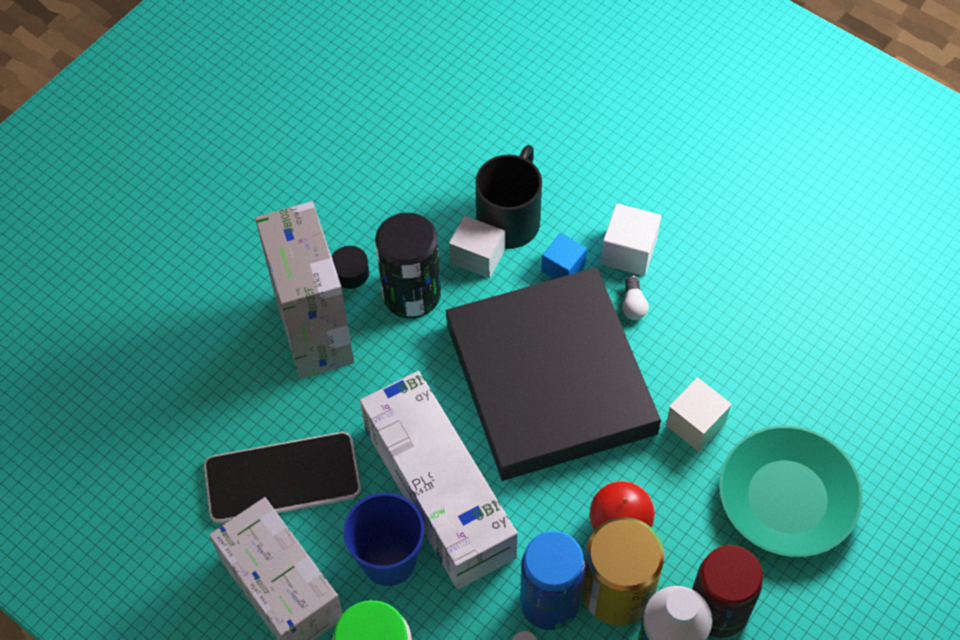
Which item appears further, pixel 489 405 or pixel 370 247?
pixel 370 247

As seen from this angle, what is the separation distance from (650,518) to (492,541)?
164 millimetres

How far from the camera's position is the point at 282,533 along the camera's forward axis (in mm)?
1484

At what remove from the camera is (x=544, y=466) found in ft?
5.205

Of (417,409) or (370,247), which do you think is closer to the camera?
(417,409)

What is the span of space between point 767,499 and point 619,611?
215 millimetres

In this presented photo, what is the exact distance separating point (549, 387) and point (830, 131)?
1.638 ft

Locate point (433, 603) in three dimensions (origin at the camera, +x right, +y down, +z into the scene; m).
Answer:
(-0.047, 0.285, 1.521)

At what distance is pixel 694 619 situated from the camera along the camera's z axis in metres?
1.391

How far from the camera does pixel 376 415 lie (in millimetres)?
1547

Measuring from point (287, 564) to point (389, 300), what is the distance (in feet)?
1.098

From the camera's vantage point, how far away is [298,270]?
1.522m

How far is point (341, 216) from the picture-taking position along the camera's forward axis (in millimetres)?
1751

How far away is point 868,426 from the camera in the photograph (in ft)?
5.290

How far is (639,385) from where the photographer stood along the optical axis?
1598 millimetres

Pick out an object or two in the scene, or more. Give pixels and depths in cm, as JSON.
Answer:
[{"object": "bulb", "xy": [634, 300], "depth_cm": 165.9}, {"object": "cup", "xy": [385, 537], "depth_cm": 155.2}]

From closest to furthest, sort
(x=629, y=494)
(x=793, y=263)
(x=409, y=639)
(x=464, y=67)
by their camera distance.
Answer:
1. (x=409, y=639)
2. (x=629, y=494)
3. (x=793, y=263)
4. (x=464, y=67)

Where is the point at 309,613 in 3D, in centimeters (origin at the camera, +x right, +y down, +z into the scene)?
(-16.3, 28.1, 144.4)
